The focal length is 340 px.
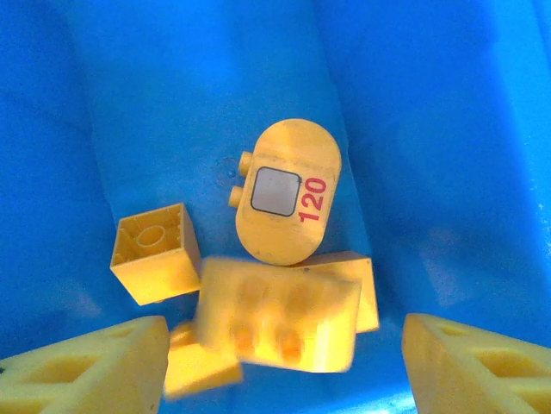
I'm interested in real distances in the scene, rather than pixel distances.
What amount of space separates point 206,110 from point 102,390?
0.461ft

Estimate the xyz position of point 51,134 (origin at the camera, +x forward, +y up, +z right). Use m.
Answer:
(0.135, 0.030, -0.092)

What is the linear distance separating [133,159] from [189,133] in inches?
1.24

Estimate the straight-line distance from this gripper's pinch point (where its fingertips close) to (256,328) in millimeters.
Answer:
37

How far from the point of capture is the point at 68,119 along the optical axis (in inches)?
5.91

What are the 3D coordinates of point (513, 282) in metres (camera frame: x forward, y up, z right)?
(0.081, -0.018, 0.056)

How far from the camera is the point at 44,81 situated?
139 millimetres

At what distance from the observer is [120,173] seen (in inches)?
6.72

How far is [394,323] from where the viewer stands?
0.521 feet

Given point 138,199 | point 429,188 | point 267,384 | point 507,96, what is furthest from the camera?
point 138,199

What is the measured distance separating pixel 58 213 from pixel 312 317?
0.104 metres

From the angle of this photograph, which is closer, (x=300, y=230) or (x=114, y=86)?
(x=300, y=230)

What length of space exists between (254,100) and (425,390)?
14.6 cm

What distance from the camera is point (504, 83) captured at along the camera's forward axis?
0.232 ft

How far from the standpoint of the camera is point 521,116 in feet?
0.230

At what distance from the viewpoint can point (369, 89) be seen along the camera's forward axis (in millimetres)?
137

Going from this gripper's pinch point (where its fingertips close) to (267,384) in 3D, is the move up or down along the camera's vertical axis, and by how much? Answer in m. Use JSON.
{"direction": "down", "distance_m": 0.039}

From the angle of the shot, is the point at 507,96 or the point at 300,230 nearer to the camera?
the point at 507,96

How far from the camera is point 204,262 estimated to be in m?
0.142

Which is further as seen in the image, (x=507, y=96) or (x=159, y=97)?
(x=159, y=97)

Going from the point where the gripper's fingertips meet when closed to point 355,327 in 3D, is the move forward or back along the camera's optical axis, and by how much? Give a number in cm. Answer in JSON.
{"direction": "forward", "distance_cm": 3.9}

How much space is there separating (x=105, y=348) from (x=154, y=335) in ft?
0.047

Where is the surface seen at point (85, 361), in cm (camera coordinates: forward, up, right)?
(7.1, -3.3, -4.1)

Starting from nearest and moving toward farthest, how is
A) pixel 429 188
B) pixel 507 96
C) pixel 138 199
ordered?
pixel 507 96 < pixel 429 188 < pixel 138 199

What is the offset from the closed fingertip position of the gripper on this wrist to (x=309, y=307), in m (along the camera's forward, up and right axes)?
(0.033, -0.002, 0.010)

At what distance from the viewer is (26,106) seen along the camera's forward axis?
12.3cm

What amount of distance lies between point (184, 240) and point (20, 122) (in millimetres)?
73
